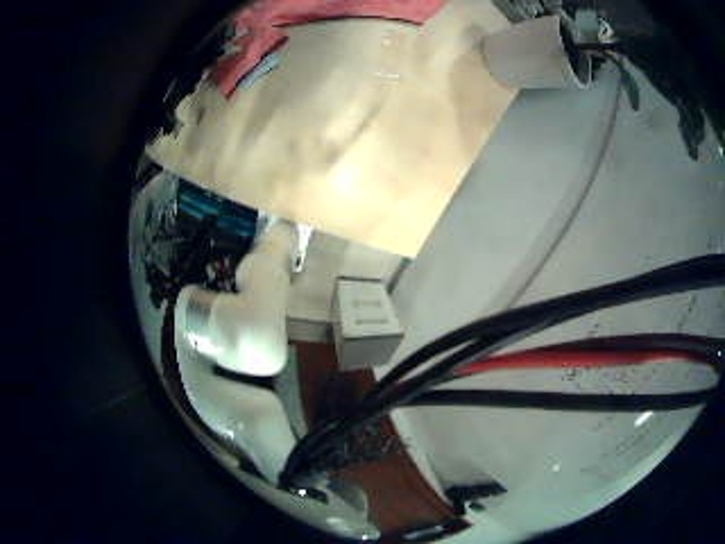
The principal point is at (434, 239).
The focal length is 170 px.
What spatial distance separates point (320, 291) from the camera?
1.18 m

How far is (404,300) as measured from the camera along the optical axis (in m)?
1.22

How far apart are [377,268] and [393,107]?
47.80 inches

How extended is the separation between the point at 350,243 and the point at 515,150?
1199mm

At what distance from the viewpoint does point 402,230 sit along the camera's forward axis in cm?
42.4

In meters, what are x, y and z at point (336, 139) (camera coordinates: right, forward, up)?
(-0.182, 0.259, 0.186)

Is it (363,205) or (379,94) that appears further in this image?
(363,205)

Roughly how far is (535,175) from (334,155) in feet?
2.69

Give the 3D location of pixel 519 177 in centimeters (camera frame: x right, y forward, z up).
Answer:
(43.1, 77.5, 31.1)

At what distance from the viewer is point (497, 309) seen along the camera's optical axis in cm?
71.0

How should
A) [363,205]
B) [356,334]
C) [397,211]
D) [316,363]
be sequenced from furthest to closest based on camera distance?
[316,363] > [356,334] > [397,211] > [363,205]

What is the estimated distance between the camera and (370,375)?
1.04 meters

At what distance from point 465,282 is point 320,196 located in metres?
0.77

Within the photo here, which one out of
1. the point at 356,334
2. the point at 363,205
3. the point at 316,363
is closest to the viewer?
the point at 363,205

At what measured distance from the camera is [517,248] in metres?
0.71

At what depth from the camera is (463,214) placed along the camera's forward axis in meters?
1.00

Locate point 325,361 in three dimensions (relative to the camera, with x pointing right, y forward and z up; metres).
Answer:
(-0.864, 1.002, -0.962)

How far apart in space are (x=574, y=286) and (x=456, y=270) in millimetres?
587

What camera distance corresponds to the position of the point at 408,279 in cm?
123.9

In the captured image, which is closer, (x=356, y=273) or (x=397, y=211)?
(x=397, y=211)

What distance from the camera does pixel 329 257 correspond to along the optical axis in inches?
42.82

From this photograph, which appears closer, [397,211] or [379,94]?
[379,94]

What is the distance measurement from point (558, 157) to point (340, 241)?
1.35m
